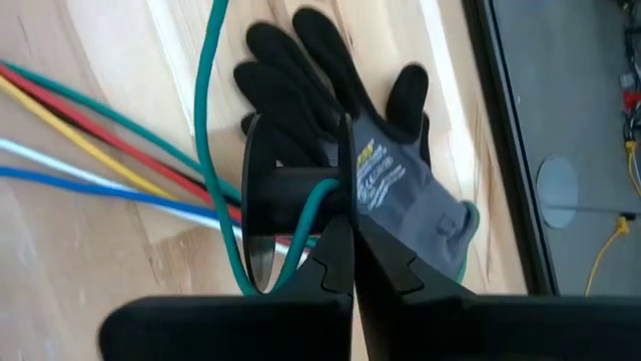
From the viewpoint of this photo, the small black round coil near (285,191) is 12 cm away.
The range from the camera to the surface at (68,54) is 17 cm.
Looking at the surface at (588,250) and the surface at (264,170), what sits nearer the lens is the surface at (264,170).
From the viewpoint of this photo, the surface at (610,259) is 212 cm away.
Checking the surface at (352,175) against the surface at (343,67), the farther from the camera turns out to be the surface at (343,67).
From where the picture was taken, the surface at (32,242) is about 16 cm away.
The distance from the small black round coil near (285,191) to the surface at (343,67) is 14 cm.
